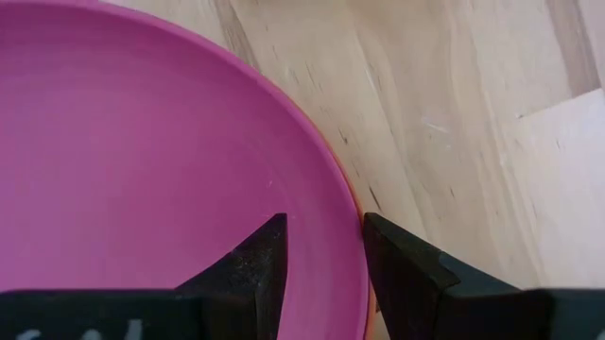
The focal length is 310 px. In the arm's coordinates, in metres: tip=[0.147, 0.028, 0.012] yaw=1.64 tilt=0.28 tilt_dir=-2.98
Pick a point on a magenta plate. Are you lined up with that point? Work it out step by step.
Magenta plate: at (161, 149)
Spot straight below the gripper: (325, 212)
Error right in the image ≈ -0.071 m
Error up in the image ≈ 0.026 m
Image right, in the arm's axes = (cos(yaw), sin(yaw)) = (cos(1.64), sin(1.64)) = (-0.069, 0.998)
Image up, in the arm's axes = (-sin(yaw), cos(yaw)) = (-0.998, -0.069)
Move = error right × image right + error up × image up = -0.071 × (-0.069, 0.998) + 0.026 × (-0.998, -0.069) = (-0.021, -0.073) m
Target = tip + move = (0.147, 0.028) + (-0.021, -0.073) = (0.126, -0.045) m
Distance to move = √((-0.021)² + (-0.073)²) = 0.076 m
Lined up (within 0.02 m)? 0.076 ≥ 0.02, so no
